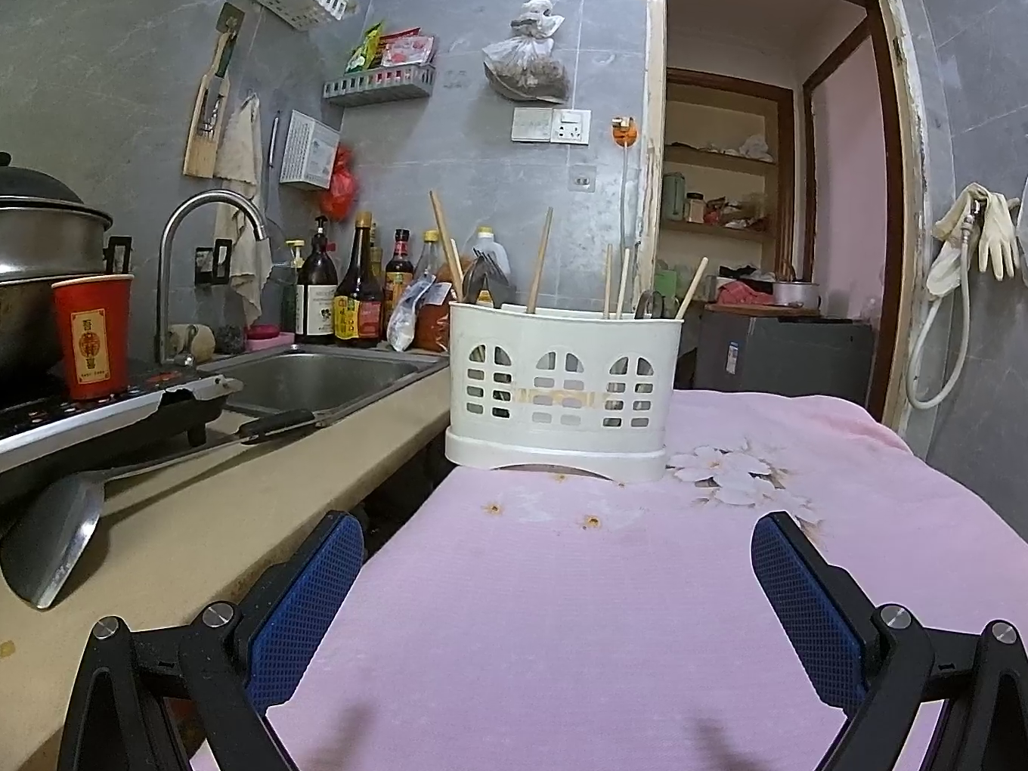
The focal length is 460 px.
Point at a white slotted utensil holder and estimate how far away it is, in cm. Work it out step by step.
Position in the image: (562, 391)
Edge pixels: (451, 381), (670, 401)
Size in the image = √((670 − 451)² + (401 − 381)²) = 220 px
True size ≈ 17.1 cm
Depth = focal length × true size / size in the image = 460 × 17.1 / 220 = 35.8 cm
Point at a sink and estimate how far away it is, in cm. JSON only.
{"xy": [317, 379], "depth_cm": 76.7}
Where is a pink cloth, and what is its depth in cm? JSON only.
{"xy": [589, 628], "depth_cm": 17.9}
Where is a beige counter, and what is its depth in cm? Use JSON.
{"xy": [196, 515], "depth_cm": 20.5}
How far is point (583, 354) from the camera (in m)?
0.33
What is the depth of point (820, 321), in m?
1.28
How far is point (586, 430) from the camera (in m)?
0.34
